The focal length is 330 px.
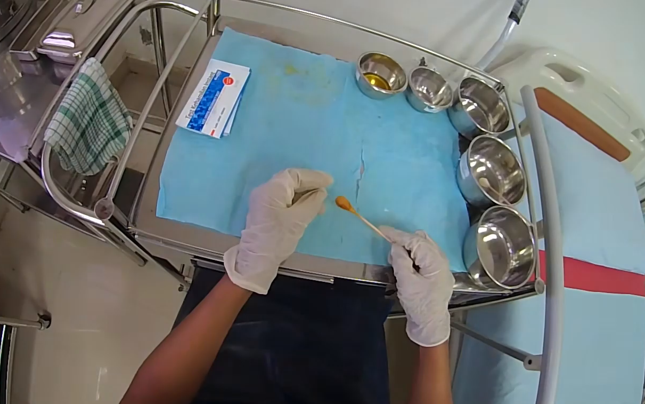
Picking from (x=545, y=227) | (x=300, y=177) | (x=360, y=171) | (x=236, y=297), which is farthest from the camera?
(x=545, y=227)

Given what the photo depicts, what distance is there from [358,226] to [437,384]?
9.22 inches

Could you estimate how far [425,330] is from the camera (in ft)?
1.18

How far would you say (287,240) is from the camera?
1.087 feet

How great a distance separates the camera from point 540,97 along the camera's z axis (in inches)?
30.53

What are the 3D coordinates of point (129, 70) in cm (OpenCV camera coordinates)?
(-95.3, -61.3, 129.8)

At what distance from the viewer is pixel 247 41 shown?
47.7cm

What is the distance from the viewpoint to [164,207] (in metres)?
0.36

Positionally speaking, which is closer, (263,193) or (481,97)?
(263,193)

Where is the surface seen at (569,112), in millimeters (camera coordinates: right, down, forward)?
(762, -245, 760)

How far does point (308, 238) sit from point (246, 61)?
28.7 cm

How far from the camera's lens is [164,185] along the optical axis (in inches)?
14.39

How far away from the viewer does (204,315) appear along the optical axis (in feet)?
1.01

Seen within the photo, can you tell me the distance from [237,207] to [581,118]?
101.2 centimetres

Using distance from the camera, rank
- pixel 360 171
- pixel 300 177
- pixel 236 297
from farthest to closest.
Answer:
pixel 360 171 → pixel 300 177 → pixel 236 297

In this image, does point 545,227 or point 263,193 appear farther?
point 545,227

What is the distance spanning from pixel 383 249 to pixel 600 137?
0.90 m

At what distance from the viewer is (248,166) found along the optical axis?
1.320 feet

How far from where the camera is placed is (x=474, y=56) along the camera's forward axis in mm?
851

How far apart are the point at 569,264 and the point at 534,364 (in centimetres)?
37.5

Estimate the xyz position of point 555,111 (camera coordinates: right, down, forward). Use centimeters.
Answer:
(70.5, -24.9, 77.0)

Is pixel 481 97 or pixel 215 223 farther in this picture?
pixel 481 97

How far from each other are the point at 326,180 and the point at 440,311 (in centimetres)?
20.8
